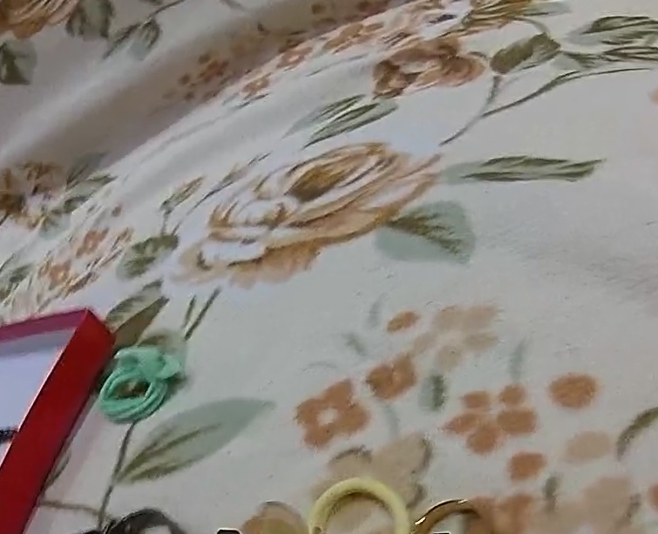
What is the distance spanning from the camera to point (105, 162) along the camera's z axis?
533 millimetres

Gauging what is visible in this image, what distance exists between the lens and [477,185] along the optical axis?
0.785ft

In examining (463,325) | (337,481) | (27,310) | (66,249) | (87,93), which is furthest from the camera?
(87,93)

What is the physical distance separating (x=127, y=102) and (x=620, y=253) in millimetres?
476

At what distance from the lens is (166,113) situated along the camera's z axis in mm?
513

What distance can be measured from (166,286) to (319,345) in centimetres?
13.9

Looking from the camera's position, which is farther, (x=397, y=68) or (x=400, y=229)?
(x=397, y=68)

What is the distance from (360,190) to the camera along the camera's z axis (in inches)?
11.01

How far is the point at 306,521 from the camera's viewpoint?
155 millimetres

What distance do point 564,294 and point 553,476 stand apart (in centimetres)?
6.8

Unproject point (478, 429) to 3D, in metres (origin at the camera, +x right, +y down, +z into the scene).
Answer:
(0.046, 0.047, 0.152)

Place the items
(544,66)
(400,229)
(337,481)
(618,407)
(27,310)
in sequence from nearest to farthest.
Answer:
(618,407) < (337,481) < (400,229) < (544,66) < (27,310)

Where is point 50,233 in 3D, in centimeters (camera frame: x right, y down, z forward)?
(-29.0, -5.0, 51.4)

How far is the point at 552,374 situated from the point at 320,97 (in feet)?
1.015

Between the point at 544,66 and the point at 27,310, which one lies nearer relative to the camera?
the point at 544,66

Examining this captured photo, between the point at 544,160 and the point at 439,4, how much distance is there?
0.261 metres

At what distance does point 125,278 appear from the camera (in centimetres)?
35.1

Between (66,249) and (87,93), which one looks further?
(87,93)

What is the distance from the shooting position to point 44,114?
1.668 feet

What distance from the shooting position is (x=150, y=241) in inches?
14.50

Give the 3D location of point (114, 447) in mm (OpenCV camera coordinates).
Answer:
(-103, 82, 230)

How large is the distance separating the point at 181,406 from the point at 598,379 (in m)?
0.171

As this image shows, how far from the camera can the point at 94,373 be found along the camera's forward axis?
0.282 meters
